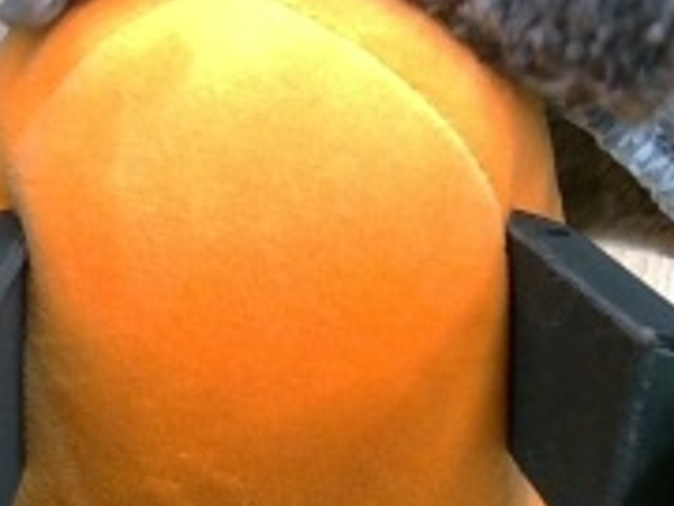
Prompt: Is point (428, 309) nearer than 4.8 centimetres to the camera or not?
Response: No

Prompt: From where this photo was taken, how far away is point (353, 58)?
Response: Roughly 8.5 centimetres

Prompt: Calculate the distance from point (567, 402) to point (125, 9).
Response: Roughly 6.0 centimetres

